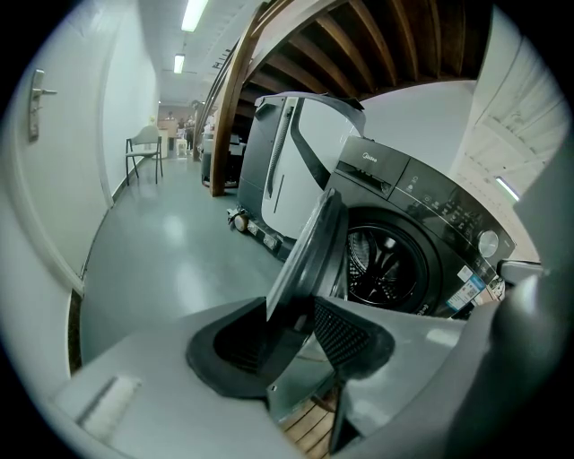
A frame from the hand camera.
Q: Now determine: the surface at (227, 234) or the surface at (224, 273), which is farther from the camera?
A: surface at (227, 234)
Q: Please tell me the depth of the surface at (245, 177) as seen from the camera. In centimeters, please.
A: 86.8
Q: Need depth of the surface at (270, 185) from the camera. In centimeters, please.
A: 75.5
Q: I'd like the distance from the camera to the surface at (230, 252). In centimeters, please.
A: 91.6
